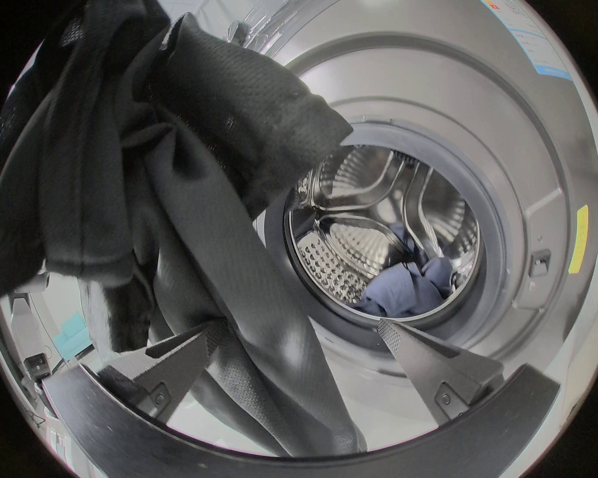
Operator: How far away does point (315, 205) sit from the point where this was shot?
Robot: The depth is 53.0 centimetres.
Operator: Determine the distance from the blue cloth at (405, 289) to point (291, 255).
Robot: They're about 23.0 centimetres apart.
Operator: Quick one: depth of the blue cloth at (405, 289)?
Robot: The blue cloth at (405, 289) sits about 26.5 centimetres away.
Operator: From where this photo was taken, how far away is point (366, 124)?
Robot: Approximately 10.3 centimetres.
